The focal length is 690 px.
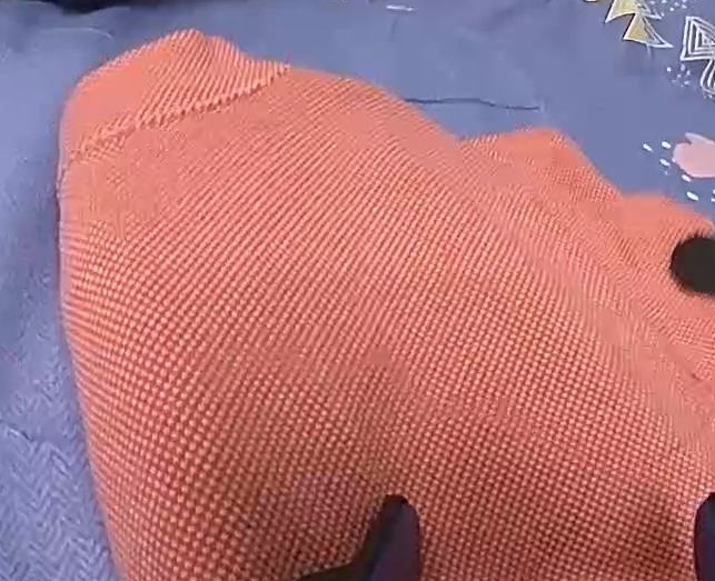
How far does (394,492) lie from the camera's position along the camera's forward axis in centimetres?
12.3

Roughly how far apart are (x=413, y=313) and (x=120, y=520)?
75 mm

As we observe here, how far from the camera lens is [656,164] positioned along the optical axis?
12.21 inches

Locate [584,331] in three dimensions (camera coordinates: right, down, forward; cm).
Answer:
(5.5, 1.0, 16.1)

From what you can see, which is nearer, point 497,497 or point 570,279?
point 497,497

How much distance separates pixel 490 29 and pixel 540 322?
1.561 ft

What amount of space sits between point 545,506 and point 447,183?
9.1cm

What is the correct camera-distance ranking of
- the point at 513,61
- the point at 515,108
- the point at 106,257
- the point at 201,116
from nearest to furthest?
the point at 106,257, the point at 201,116, the point at 515,108, the point at 513,61

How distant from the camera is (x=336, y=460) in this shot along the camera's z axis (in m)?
0.12

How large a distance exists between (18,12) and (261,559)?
0.753 ft

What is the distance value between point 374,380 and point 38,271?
8.9 centimetres

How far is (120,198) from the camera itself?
14.8 cm

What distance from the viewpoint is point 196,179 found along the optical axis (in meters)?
0.15

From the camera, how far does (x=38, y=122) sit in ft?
0.63

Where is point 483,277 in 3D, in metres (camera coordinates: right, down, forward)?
(0.030, -0.003, 0.162)

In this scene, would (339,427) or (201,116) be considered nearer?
(339,427)

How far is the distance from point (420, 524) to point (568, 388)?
5.0 centimetres

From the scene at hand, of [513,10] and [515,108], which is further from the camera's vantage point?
[513,10]

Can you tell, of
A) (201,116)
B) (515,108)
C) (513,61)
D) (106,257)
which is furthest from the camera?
(513,61)

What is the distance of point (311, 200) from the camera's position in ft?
0.52

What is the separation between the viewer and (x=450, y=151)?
0.20m

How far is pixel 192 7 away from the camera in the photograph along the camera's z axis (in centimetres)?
27.4

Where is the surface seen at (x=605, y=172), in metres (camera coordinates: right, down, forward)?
(0.106, -0.053, 0.283)
